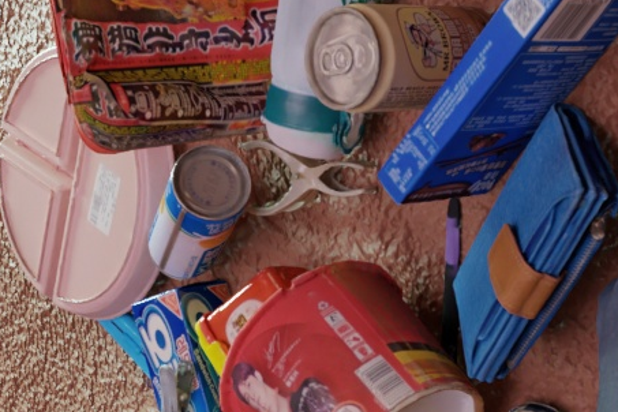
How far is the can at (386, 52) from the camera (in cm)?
70.6
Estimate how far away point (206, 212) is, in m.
0.845
